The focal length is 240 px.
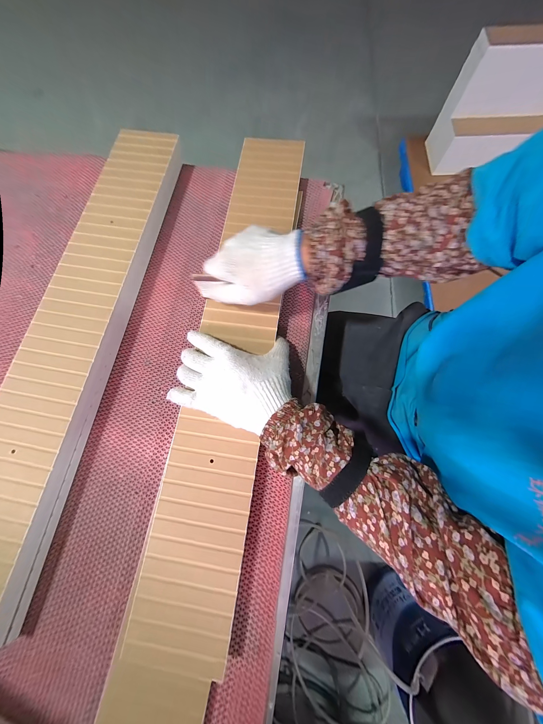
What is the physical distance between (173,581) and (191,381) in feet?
0.746

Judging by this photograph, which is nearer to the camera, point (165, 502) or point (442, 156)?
point (165, 502)

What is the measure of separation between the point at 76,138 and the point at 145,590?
2258 millimetres

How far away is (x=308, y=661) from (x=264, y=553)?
37.96 inches

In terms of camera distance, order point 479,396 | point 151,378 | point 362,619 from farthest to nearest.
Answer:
1. point 362,619
2. point 151,378
3. point 479,396

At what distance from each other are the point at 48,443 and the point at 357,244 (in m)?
0.439

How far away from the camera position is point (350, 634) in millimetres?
832

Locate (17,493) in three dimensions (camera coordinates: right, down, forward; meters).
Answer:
(-0.304, 0.157, 0.283)

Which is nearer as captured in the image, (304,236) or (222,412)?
(304,236)

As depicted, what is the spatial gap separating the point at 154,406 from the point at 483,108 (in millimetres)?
1529

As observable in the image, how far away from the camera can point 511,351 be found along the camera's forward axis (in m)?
0.218

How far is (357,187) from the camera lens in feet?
4.184

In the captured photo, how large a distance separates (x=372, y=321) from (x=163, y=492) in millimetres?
455

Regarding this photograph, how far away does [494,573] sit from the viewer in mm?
162

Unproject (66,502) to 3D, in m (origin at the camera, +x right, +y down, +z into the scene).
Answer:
(-0.275, 0.189, 0.319)

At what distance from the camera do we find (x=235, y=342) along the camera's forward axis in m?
0.346

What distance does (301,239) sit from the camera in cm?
26.8

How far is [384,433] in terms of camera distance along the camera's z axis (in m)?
0.387

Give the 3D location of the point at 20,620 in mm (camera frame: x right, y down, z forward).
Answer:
(-302, 311, 286)

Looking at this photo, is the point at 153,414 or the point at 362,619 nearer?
the point at 153,414

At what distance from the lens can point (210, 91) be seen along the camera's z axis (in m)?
1.383

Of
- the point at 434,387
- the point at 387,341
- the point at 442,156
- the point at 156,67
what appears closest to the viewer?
the point at 434,387

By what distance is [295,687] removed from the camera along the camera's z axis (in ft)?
2.575
